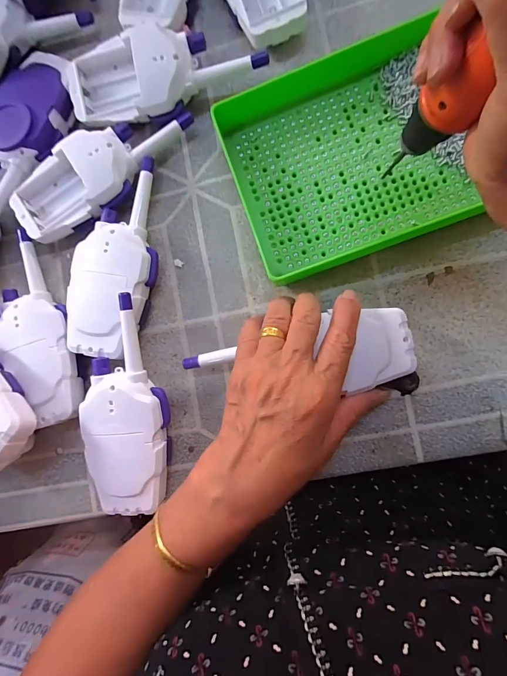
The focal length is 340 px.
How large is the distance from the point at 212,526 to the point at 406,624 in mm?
109

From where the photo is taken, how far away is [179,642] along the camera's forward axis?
0.639ft

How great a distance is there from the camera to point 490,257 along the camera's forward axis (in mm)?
263

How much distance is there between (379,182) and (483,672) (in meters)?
0.290

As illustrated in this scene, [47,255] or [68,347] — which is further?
[47,255]

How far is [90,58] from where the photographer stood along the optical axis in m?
0.281

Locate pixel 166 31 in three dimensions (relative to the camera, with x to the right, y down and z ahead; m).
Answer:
(-0.065, -0.231, 0.259)

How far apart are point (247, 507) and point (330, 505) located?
0.107m

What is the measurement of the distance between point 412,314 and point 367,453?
11.4 centimetres

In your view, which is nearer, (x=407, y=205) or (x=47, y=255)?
(x=407, y=205)

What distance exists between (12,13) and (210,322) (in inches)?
12.04

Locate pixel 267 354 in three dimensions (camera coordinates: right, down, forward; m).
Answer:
(0.009, 0.011, 0.220)

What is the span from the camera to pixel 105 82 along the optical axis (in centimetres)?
28.9

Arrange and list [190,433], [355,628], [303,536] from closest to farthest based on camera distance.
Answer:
[355,628], [303,536], [190,433]

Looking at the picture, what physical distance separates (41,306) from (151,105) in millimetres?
184

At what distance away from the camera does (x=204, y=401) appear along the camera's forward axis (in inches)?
11.27

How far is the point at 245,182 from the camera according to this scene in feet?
0.915

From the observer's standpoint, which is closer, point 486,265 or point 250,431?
point 250,431

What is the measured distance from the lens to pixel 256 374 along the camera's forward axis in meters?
0.217

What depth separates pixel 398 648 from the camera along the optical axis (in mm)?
160

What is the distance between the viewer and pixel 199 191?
0.967 ft

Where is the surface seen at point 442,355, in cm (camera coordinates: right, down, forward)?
(14.6, 1.3, 26.4)

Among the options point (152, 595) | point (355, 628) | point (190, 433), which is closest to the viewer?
point (355, 628)
